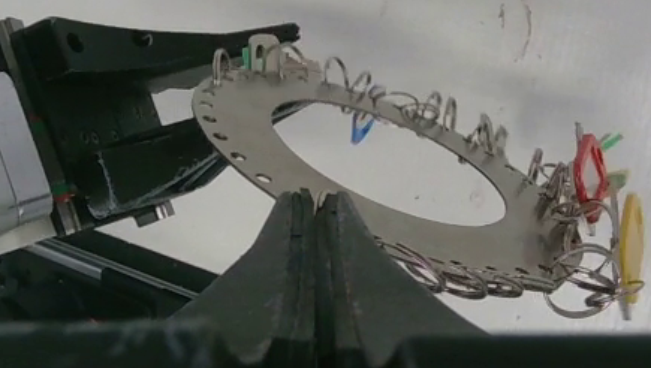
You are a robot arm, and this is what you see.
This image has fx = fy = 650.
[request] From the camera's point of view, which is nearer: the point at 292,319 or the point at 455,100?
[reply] point at 292,319
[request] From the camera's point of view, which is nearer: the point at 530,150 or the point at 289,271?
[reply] point at 289,271
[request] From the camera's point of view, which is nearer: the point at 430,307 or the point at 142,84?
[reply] point at 430,307
